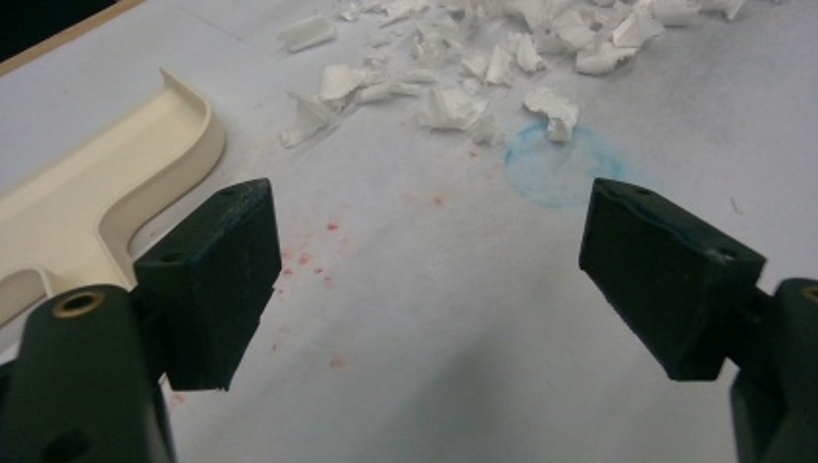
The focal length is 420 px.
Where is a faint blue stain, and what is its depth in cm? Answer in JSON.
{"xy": [552, 168], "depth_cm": 17.3}
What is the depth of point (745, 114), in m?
0.170
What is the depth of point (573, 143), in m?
0.178
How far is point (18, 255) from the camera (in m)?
0.200
